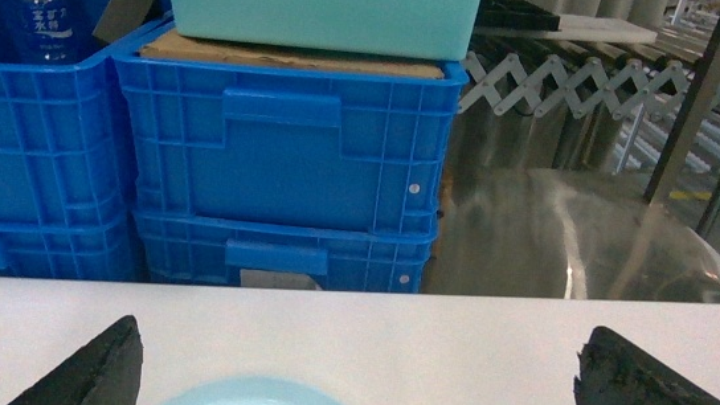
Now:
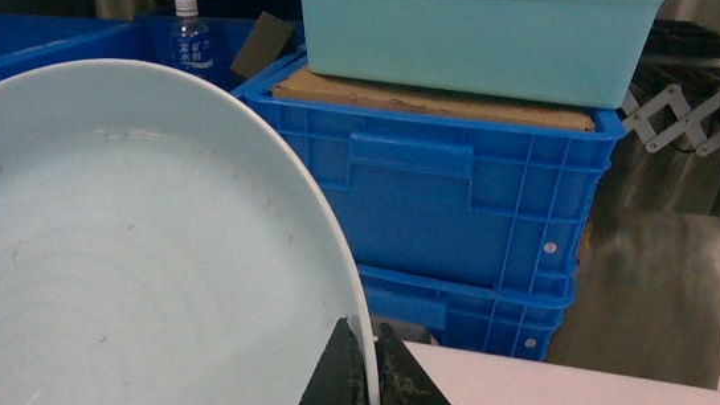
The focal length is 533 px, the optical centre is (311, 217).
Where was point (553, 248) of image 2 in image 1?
[417, 188]
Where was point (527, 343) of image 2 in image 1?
[401, 279]
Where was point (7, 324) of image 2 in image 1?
out of view
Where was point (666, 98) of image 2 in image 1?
[507, 66]
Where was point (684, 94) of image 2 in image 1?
[522, 62]
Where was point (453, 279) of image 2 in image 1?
[331, 227]
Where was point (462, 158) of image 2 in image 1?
[331, 108]
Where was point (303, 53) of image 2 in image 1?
[170, 18]
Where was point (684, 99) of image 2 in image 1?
[522, 67]
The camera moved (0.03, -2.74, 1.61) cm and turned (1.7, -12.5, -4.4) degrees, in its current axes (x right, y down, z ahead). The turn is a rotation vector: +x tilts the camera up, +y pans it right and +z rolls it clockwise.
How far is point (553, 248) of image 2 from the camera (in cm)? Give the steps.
Match in image 1: (417, 188)
Lens distortion: small
Corrected for the turn = (417, 188) rotated by (-1.7, 12.5, 4.4) degrees = (547, 216)
Disparity in y = 216 − 248 = -32 px
Pixels from centre = 216 − 217 = -1 px
Depth = (focal length × move down − pixels from centre × move ahead) / disparity = (533 × (-2.74) − (-1) × 1.61) / (-32) = (-1460.42 − (-1.61)) / (-32) = -1458.81 / (-32) = 45.6 cm
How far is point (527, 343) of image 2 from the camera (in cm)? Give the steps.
Match in image 1: (401, 279)
Lens distortion: small
Corrected for the turn = (401, 279) rotated by (-1.7, 12.5, 4.4) degrees = (522, 311)
Disparity in y = 311 − 343 = -32 px
Pixels from centre = 311 − 217 = 94 px
Depth = (focal length × move down − pixels from centre × move ahead) / disparity = (533 × (-2.74) − 94 × 1.61) / (-32) = (-1460.42 − 151.34) / (-32) = -1611.76 / (-32) = 50.4 cm
